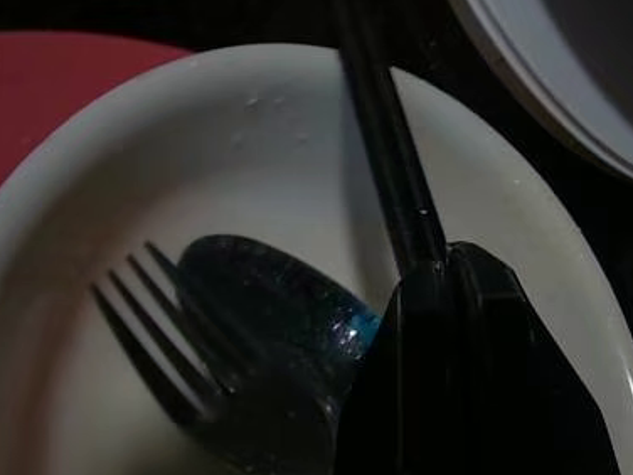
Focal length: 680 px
From the camera, how far is the surface at <590, 426>? (in millimeters) No need to be exact. Reply in plain English.
Approximately 71 mm.
Given the surface at <174, 282> and the surface at <586, 453>, return the one closer to the camera. Reply in plain English.
I'd say the surface at <586, 453>.
I need to know: is the surface at <101, 236> over 90 mm from the camera?
Yep
what depth is the surface at <243, 74> at
(in millimeters) No need to be exact. Reply in plain English.
Roughly 138 mm.
Between the surface at <36, 213> and the surface at <15, 93>, what's closest to the camera? Reply in plain English.
The surface at <36, 213>.
